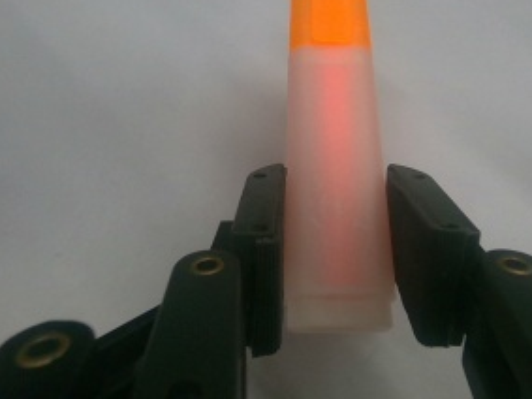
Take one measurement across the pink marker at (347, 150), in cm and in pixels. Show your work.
Actual size ≈ 2.1 cm
Opposite edges: (288, 150), (380, 150)
Size in pixels = 380 − 288 = 92 px
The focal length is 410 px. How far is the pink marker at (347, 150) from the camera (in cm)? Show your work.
Distance from the camera = focal length × actual size ÷ size in pixels = 410 × 2.1 ÷ 92 = 9.4 cm
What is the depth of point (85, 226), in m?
0.139
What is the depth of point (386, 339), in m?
0.123
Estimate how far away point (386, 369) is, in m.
0.118
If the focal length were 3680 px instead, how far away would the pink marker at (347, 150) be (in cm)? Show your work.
Distance from the camera = focal length × actual size ÷ size in pixels = 3680 × 2.1 ÷ 92 = 84.0 cm
